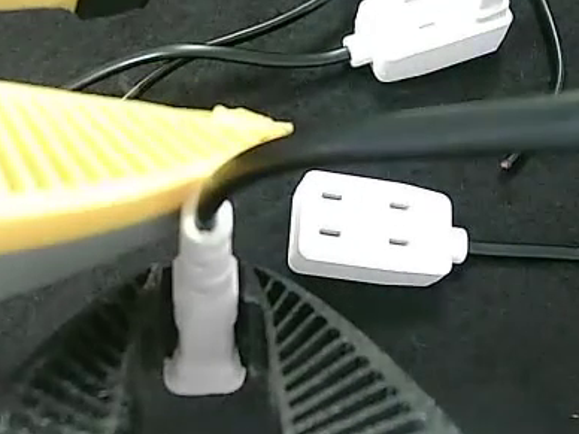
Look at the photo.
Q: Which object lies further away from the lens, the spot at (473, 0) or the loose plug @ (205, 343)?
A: The spot at (473, 0).
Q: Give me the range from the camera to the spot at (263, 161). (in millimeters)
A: Roughly 85 millimeters.
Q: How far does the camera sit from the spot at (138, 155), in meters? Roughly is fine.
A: Roughly 0.09 meters.
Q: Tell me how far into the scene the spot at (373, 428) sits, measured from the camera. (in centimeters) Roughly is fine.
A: Roughly 9 centimeters.
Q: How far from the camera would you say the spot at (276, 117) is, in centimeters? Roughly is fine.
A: Roughly 25 centimeters.
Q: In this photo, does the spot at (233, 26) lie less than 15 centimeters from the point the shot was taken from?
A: No.
